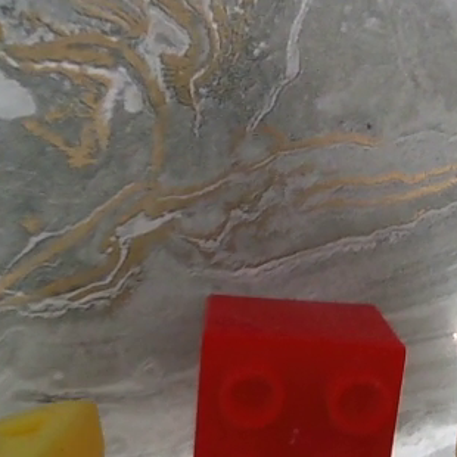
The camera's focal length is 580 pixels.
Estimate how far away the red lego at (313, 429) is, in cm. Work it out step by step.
Physical size: about 3.0 cm
Endpoints: (196, 421), (392, 435)
Size in the image = sqrt((392 - 196)^2 + (435 - 421)^2) = 196 px
Distance = focal length * physical size / size in the image = 580 * 3.0 / 196 = 8.9 cm
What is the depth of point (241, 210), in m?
0.103
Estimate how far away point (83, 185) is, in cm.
10.0
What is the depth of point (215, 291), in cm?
10.5
